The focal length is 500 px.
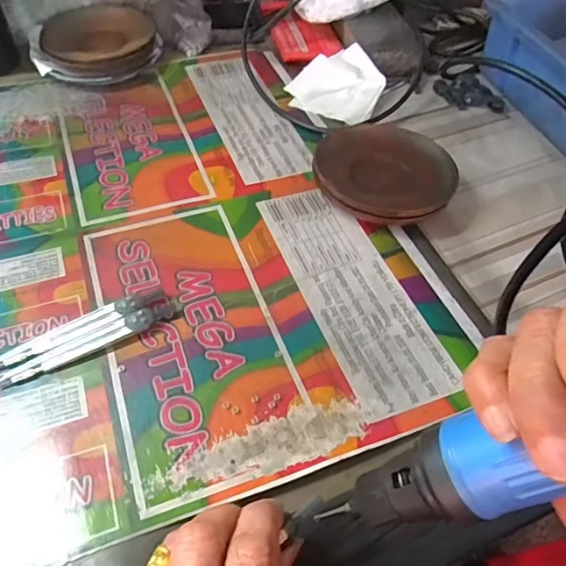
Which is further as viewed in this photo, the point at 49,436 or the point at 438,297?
the point at 438,297

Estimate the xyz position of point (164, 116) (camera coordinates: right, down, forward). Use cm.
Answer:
(-11.6, -16.2, 49.1)

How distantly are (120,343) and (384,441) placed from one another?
0.576 ft

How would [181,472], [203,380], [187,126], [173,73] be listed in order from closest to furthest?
[181,472] → [203,380] → [187,126] → [173,73]

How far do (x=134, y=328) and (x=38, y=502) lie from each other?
0.11 m

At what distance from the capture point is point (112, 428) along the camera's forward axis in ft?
0.95

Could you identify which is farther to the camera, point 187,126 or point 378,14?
point 378,14

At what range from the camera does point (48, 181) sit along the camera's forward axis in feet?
1.38

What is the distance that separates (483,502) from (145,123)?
0.44 m

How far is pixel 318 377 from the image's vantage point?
1.040ft

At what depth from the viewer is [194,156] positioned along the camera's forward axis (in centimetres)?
45.4

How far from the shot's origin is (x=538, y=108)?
0.51 metres

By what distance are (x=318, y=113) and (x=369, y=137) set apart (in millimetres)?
84

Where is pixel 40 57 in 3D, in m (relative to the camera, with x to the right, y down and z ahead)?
(-0.248, -0.231, 0.517)

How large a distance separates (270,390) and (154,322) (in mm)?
92

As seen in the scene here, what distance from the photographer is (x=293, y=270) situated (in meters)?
0.37

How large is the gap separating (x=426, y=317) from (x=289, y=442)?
0.439ft

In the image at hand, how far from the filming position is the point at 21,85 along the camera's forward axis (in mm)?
506

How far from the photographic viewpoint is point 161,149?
460 mm

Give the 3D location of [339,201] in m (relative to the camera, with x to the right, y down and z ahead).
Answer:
(0.045, -0.065, 0.398)

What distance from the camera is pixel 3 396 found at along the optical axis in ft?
0.98

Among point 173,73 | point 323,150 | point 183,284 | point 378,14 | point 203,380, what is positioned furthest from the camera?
point 378,14

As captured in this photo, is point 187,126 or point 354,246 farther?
point 187,126
